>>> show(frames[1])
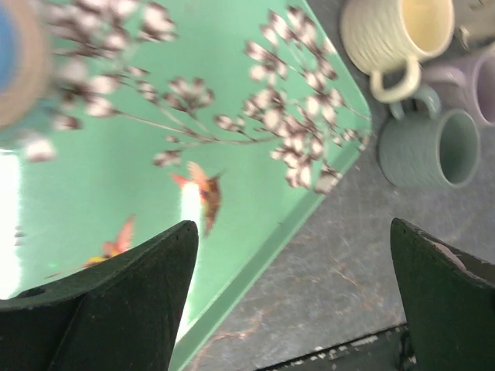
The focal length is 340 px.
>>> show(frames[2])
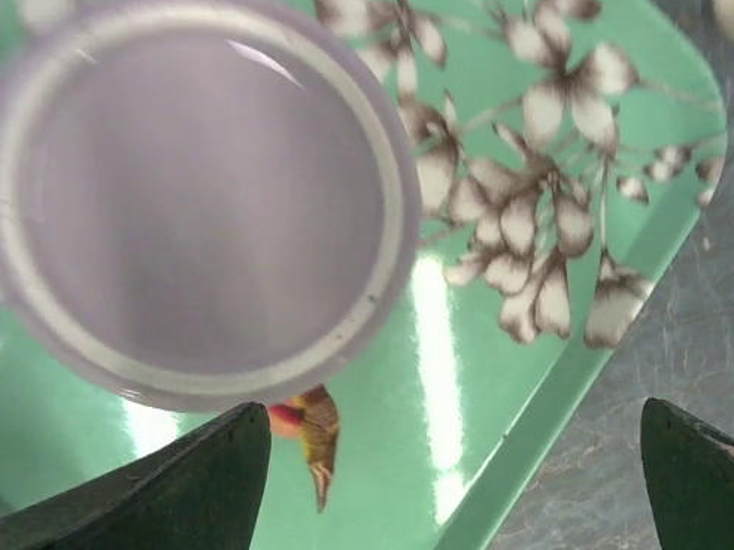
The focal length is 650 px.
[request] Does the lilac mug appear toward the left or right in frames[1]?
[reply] right
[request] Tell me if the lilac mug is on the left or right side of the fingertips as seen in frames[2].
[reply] left
